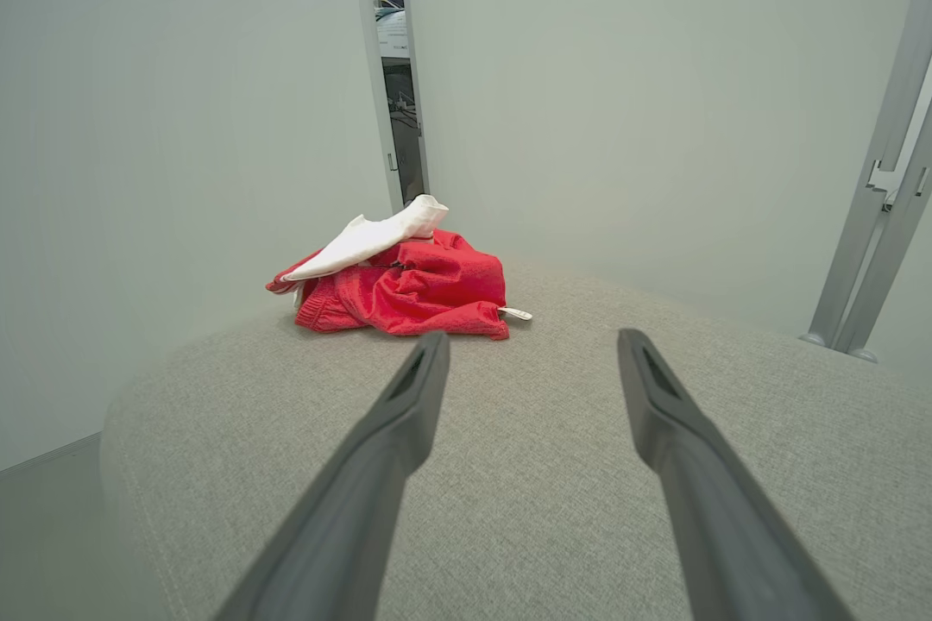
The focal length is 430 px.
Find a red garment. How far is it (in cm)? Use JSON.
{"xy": [431, 285], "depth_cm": 42.5}
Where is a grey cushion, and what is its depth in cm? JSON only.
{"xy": [910, 479], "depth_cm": 25.1}
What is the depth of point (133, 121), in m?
0.632
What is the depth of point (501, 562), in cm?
22.2
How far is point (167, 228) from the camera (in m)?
0.708
